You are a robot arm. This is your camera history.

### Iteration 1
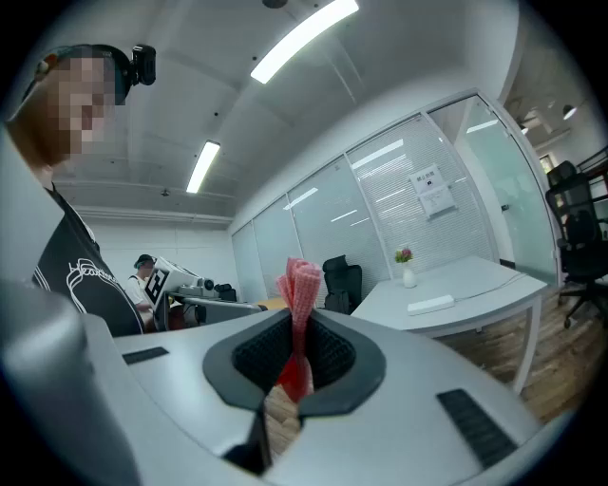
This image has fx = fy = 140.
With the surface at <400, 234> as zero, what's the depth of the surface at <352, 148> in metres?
0.30

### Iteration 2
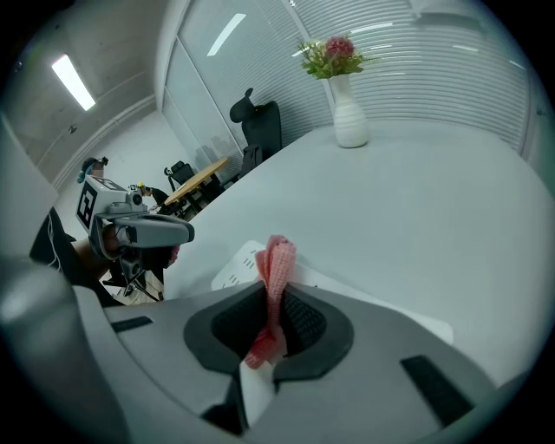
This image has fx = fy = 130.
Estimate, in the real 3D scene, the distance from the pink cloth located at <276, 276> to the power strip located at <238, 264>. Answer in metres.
0.09
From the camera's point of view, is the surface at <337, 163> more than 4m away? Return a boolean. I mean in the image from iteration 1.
False

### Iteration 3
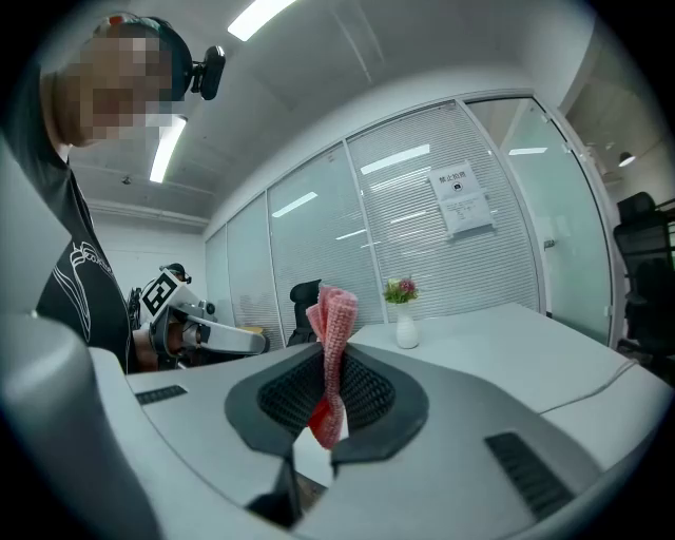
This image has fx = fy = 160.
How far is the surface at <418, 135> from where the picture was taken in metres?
1.02
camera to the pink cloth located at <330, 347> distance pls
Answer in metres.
0.09
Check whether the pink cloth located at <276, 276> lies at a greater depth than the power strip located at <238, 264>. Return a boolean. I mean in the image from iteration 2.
False
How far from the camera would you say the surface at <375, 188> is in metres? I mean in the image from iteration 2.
0.19
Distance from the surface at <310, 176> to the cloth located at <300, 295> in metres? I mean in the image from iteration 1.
2.28
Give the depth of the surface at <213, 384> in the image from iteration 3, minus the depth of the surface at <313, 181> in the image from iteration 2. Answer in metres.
-0.24
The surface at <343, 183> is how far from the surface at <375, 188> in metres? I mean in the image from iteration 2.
0.06
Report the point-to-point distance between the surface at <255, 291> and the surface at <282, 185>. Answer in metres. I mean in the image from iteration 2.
0.29
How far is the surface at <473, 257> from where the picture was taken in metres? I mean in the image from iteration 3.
0.85
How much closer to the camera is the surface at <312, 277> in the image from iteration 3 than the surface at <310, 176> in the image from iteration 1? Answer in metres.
0.64
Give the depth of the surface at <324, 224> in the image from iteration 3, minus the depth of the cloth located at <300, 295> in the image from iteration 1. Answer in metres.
1.35
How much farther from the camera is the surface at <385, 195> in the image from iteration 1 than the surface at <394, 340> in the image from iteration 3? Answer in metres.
0.71
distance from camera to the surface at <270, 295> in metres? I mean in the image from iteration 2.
0.09
